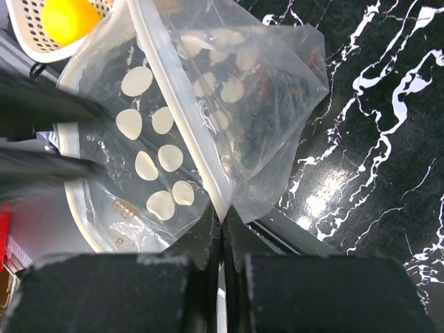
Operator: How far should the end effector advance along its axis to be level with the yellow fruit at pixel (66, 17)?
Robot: Around 31.8 centimeters
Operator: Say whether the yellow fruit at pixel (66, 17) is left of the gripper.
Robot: Yes
